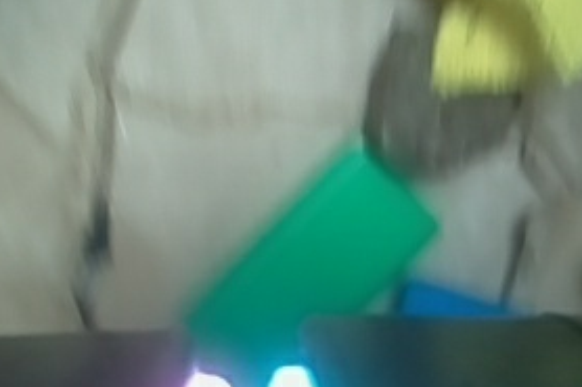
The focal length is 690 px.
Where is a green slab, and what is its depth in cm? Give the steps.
Position in the image: (340, 247)
Edge pixels: (233, 353), (403, 183)
Apparent span = √((403 − 233)² + (353 − 183)²) = 240 px
Actual span ≈ 5.7 cm
Depth = focal length × actual span ÷ apparent span = 690 × 5.7 ÷ 240 = 16.4 cm
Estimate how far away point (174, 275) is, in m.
0.176
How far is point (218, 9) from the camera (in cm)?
17.5
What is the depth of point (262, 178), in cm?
17.5
